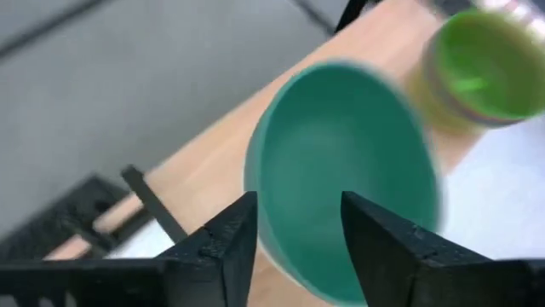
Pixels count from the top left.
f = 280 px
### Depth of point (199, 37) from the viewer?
around 1.45 m

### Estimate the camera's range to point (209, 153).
around 0.26 m

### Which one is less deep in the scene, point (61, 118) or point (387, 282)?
point (387, 282)

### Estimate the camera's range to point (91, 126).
around 1.24 m

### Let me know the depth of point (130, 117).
around 1.28 m

